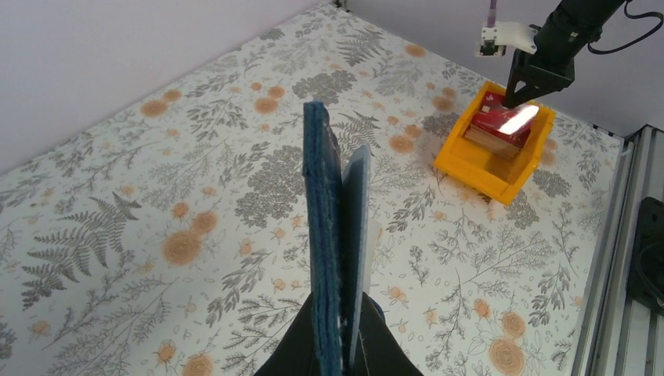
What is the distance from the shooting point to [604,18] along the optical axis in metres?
0.384

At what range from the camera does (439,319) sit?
0.397 m

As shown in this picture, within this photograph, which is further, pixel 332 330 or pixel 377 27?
pixel 377 27

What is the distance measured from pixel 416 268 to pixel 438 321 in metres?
0.067

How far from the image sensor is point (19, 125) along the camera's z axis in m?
0.437

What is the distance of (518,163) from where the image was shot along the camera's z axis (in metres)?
0.507

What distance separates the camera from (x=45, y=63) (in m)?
0.422

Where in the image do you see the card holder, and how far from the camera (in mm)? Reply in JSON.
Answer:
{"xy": [321, 219], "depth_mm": 62}

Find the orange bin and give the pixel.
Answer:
(485, 168)

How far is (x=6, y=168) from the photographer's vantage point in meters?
0.453

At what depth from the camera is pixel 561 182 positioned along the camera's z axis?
0.548 m

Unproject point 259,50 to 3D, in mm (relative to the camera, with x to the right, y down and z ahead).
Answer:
(-147, -271, 672)

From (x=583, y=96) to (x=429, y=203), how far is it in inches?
18.58

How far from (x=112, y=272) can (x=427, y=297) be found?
0.374 meters

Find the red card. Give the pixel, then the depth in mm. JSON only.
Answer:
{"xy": [501, 125], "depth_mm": 543}

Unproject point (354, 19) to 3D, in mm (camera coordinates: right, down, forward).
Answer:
(49, -387, 783)

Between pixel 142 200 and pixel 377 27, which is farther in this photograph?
pixel 377 27

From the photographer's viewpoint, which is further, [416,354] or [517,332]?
[517,332]

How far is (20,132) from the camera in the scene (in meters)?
0.443

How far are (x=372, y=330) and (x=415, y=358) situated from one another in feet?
1.149
